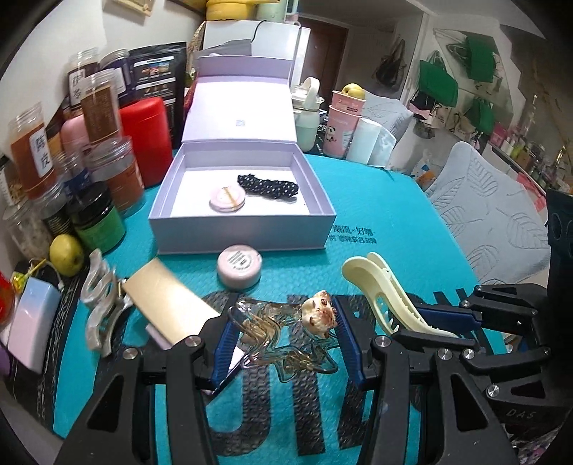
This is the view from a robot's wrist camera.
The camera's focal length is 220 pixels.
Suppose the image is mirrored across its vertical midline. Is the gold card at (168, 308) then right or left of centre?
right
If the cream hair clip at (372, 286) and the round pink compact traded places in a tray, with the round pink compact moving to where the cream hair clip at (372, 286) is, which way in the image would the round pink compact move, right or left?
right
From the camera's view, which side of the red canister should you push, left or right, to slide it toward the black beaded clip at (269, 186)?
left
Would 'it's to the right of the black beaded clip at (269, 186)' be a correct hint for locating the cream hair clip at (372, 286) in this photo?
yes
